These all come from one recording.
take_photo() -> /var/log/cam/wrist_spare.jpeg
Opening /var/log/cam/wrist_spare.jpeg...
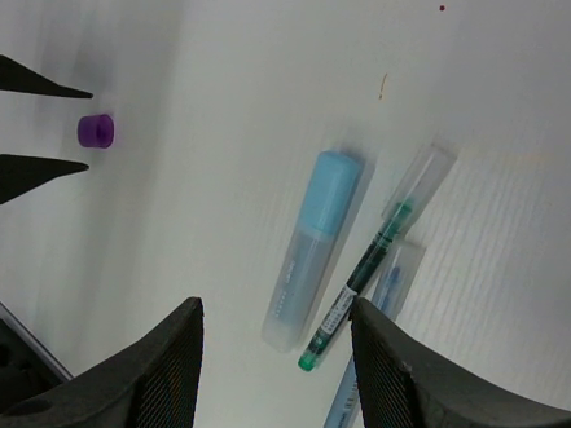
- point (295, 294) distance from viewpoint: 28 centimetres.
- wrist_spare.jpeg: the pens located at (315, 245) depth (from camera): 27 centimetres.
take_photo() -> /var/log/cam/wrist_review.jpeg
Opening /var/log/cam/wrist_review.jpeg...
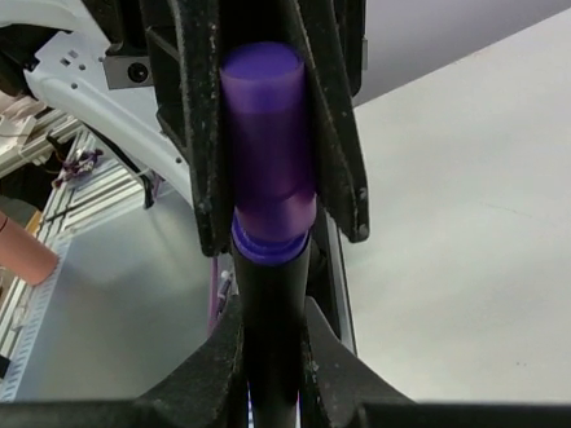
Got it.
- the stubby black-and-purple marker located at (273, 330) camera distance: 11 centimetres.
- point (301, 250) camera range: 10 centimetres.
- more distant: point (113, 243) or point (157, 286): Point (113, 243).
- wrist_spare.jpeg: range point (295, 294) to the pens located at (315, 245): 3 centimetres.
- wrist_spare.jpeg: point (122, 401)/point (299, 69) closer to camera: Point (122, 401).
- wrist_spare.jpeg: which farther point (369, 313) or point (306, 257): Point (306, 257).
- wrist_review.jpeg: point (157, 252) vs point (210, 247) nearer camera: Point (210, 247).
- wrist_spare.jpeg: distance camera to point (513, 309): 22 centimetres.
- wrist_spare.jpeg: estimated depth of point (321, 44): 29 centimetres.
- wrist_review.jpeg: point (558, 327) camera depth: 37 centimetres.
